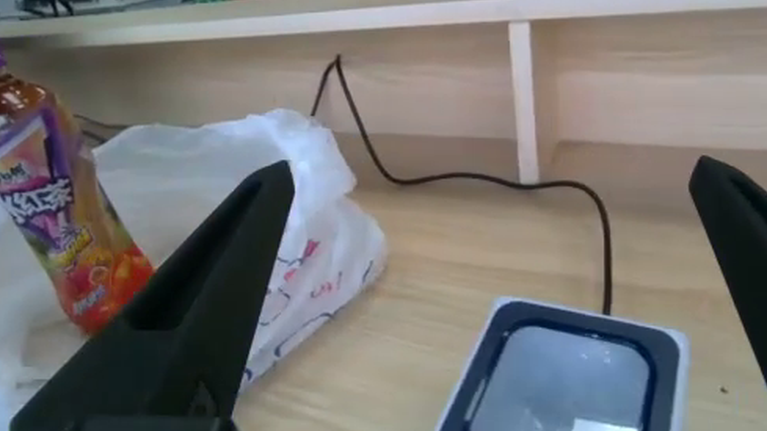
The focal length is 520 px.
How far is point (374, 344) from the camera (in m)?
0.336
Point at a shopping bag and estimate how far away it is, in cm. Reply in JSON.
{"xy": [325, 235], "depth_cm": 34.8}
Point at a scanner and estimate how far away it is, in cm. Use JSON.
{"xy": [562, 395], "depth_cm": 21.4}
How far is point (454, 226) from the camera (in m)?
0.448
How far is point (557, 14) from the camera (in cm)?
39.3
